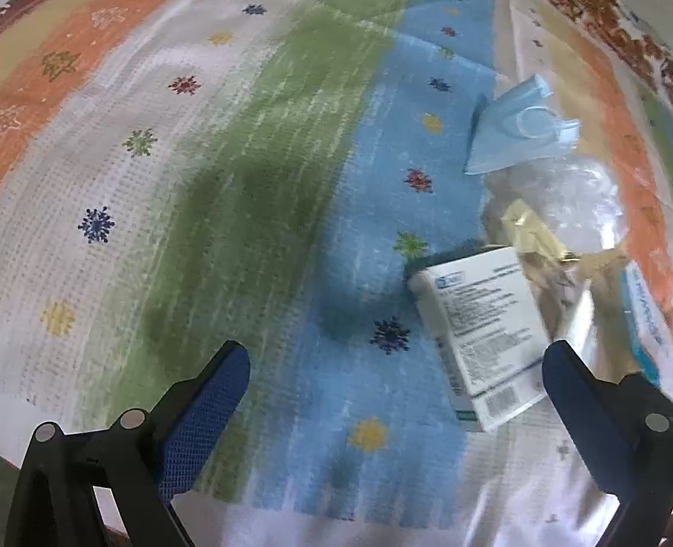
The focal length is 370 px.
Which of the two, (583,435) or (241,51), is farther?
(241,51)

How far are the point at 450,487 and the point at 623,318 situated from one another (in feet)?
0.773

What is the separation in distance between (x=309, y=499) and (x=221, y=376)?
110mm

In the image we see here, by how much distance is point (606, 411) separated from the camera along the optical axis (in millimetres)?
63

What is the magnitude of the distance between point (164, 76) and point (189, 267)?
0.152 m

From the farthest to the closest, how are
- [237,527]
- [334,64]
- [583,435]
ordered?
[334,64] → [237,527] → [583,435]

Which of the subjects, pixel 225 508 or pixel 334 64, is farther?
pixel 334 64

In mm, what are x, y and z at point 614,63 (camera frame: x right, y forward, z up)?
(569, 500, 440)

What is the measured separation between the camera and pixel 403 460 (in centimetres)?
18.3

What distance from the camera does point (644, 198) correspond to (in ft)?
1.135

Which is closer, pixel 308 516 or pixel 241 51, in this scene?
pixel 308 516

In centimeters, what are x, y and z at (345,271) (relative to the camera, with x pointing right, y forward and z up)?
(0.6, 21.3, 0.1)

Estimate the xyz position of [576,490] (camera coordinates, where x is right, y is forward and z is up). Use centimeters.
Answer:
(16.8, 19.2, -16.9)

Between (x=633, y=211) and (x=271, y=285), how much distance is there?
41.6 centimetres

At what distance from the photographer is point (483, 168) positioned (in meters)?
0.258

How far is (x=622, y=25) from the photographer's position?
0.541 meters

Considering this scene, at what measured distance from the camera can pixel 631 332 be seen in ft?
0.839

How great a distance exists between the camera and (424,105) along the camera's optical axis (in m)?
0.278

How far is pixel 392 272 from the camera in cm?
22.0

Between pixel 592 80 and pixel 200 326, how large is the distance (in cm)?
62.2

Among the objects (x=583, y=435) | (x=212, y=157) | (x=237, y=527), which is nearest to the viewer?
(x=583, y=435)

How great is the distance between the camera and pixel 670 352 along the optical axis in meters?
0.264

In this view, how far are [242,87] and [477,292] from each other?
21.4 centimetres
